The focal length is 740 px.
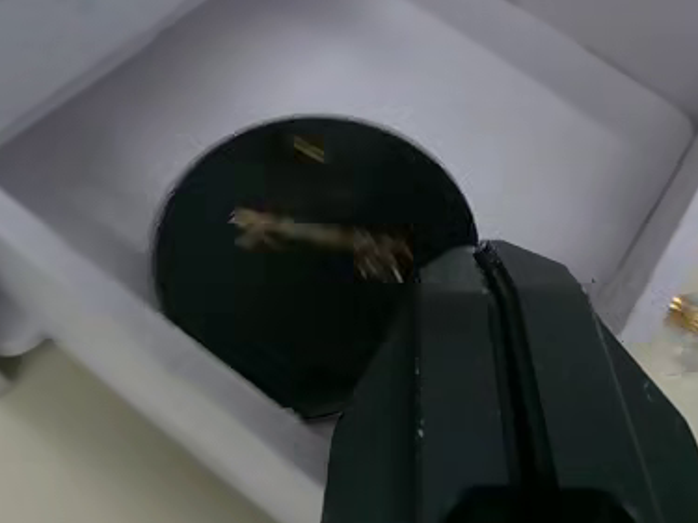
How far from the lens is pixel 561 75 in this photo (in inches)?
7.07

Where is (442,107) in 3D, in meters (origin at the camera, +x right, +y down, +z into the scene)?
(0.022, -0.037, 0.171)

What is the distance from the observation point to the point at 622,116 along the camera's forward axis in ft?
0.58

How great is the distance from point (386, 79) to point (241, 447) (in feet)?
0.33

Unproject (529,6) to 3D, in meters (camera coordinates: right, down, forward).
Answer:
(0.047, -0.067, 0.183)

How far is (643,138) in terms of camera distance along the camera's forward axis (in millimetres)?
175

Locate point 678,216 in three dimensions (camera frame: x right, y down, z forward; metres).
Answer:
(0.057, -0.008, 0.121)

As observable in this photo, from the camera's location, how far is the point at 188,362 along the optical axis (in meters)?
0.10

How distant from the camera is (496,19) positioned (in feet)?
0.60

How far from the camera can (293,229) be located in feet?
0.39

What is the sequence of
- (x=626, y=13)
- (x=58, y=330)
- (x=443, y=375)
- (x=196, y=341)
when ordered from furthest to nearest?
(x=626, y=13)
(x=58, y=330)
(x=196, y=341)
(x=443, y=375)

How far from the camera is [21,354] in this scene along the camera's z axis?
0.15 m

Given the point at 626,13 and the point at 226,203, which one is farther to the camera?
the point at 626,13

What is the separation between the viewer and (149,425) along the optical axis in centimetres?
14.6

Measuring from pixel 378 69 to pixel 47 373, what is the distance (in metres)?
0.10

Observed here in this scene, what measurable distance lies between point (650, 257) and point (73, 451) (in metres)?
0.11

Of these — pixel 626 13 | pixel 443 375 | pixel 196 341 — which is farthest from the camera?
pixel 626 13

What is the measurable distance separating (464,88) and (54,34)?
0.336ft

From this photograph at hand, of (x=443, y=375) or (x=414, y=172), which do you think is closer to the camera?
(x=443, y=375)

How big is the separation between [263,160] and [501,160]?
6.7 cm

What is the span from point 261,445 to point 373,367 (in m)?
0.02

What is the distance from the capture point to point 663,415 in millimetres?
65
